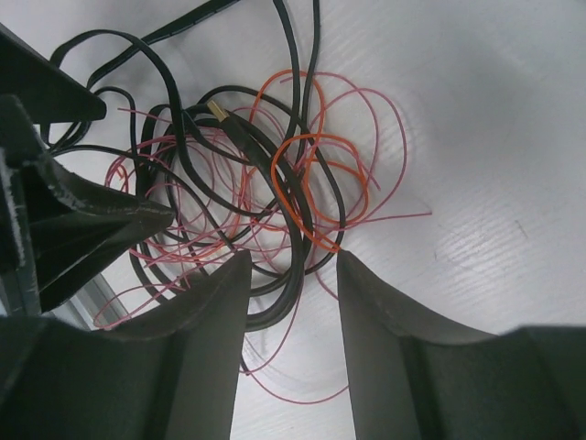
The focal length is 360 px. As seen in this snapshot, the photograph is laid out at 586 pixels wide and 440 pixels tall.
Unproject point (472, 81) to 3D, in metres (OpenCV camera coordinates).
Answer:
(0.086, -0.069, 0.171)

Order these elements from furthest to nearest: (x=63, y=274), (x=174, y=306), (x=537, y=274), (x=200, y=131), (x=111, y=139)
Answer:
(x=111, y=139) → (x=200, y=131) → (x=537, y=274) → (x=63, y=274) → (x=174, y=306)

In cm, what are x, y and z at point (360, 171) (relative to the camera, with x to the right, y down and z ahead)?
(3.6, -2.9, 19.6)

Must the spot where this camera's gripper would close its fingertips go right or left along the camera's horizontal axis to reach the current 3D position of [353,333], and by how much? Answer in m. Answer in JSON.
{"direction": "right", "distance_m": 0.020}

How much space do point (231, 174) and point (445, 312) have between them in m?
0.15

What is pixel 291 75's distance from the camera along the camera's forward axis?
200 millimetres

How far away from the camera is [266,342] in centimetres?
24.5

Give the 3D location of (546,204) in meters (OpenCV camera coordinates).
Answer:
(0.122, -0.010, 0.172)

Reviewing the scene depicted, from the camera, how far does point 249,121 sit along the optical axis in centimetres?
21.2

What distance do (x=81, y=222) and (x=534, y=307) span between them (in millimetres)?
219

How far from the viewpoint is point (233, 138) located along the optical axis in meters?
0.19

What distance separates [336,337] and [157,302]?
0.14 meters

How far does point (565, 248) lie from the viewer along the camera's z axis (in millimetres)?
173

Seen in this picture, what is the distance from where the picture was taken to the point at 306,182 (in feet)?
0.66

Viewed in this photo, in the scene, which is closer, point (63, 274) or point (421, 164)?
point (63, 274)

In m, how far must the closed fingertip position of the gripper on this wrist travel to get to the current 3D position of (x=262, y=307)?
0.10

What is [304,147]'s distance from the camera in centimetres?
19.9

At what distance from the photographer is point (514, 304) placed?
186 millimetres

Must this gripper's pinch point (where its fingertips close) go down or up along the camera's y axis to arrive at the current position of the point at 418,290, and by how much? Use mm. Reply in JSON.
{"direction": "down", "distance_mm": 19}

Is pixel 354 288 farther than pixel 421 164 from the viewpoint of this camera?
No

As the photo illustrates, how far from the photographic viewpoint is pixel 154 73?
9.00 inches

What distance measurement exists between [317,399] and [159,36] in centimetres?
25.5

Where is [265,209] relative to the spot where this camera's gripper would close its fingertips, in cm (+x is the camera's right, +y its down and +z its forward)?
(-1.6, -2.7, 7.0)

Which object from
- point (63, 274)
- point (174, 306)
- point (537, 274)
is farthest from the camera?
point (537, 274)

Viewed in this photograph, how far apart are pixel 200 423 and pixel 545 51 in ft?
0.65

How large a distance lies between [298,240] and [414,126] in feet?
0.28

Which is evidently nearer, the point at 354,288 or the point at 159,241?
the point at 354,288
